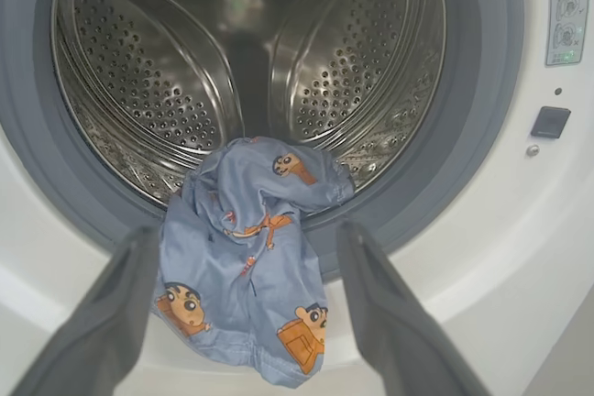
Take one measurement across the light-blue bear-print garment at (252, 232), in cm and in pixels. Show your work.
True size ≈ 18.7 cm
Endpoints: (229, 363), (270, 139)
Size in pixels = √((270 - 229)² + (363 - 139)²) = 228 px
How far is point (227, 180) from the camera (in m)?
0.38
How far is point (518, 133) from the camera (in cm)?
30.5
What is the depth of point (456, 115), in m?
0.30
